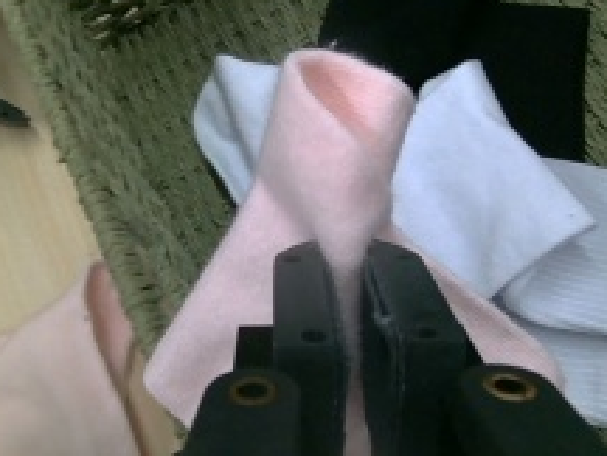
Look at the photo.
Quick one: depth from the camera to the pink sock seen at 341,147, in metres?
The camera is 0.101 m from the pink sock seen at 341,147.
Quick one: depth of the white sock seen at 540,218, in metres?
The camera is 0.220 m from the white sock seen at 540,218.
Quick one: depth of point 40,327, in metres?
The camera is 0.256 m from point 40,327.
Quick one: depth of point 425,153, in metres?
The camera is 0.245 m from point 425,153.
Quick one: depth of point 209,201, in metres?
The camera is 0.285 m from point 209,201.
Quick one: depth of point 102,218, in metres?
The camera is 0.167 m from point 102,218.
